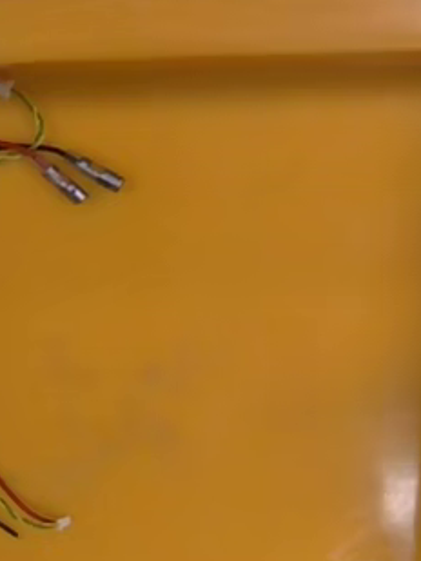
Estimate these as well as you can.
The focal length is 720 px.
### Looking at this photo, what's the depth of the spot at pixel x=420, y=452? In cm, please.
30.2 cm

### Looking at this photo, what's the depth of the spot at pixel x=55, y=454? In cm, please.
27.9 cm

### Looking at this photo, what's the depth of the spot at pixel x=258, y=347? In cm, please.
27.7 cm

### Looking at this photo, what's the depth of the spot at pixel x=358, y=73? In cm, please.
25.1 cm

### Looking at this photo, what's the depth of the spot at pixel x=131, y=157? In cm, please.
24.7 cm

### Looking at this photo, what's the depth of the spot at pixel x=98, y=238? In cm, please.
25.4 cm

